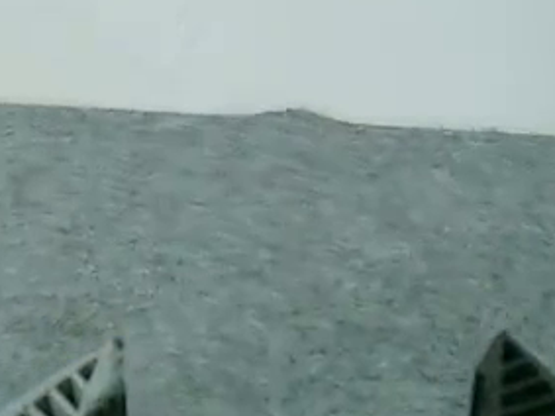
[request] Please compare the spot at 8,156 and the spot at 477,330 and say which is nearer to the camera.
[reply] the spot at 477,330
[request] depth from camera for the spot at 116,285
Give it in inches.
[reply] 14.6 in
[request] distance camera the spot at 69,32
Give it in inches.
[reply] 18.6 in
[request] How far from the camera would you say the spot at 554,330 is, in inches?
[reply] 13.6 in
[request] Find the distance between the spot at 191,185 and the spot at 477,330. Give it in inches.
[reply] 6.1 in
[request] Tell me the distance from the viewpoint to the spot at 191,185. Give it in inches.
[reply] 16.8 in
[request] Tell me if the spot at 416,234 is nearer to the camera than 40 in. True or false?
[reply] true
